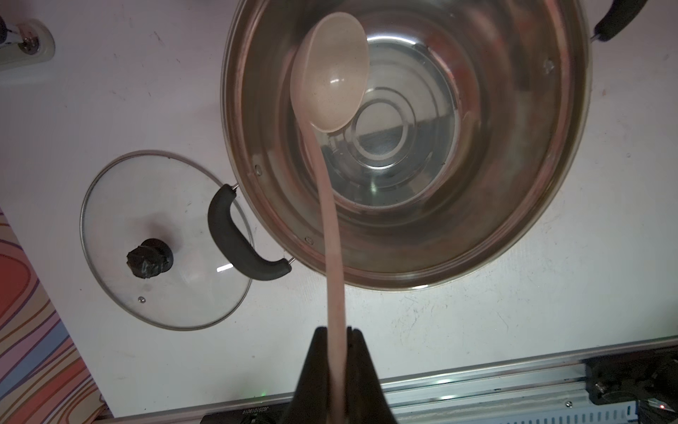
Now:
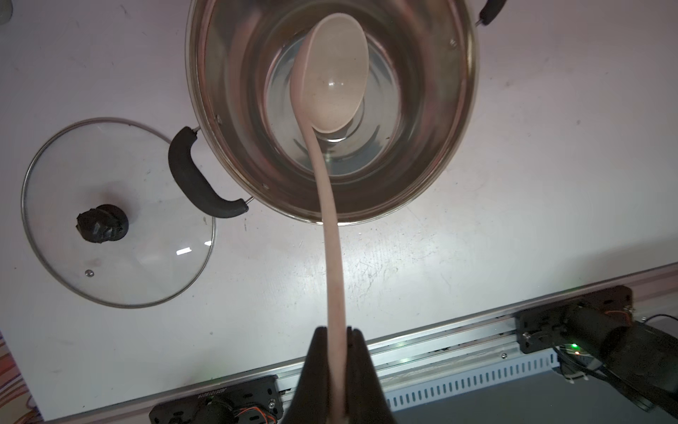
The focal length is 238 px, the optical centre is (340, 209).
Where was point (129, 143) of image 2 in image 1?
[170, 175]
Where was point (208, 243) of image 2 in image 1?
hidden
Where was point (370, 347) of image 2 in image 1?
[413, 382]
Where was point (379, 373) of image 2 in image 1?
[422, 408]
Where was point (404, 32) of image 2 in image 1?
[475, 42]
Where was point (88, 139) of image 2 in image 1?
[132, 173]
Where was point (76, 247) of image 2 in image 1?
[128, 276]
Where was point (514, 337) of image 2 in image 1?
[582, 385]
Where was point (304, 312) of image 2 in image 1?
hidden
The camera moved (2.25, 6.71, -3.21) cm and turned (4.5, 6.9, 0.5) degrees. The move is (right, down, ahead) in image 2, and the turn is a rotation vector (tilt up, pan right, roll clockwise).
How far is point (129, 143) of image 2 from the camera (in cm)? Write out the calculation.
Same point in image 1: (170, 175)
Lens distortion: small
Corrected for the turn = (170, 175) rotated by (-4.5, -6.9, -0.5) degrees = (124, 193)
Shift in y = 193 - 143 = 50 px
Pixels from centre = 193 - 209 = -16 px
Depth = (focal length * move down - pixels from centre * move ahead) / shift = (238 * 6.71 - (-16) * (-3.21)) / 50 = (1596.98 - 51.36) / 50 = 1545.62 / 50 = 30.9 cm
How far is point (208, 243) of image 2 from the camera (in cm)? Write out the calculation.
Same point in image 1: hidden, so can't triangulate
Depth by eye: about 34.8 cm
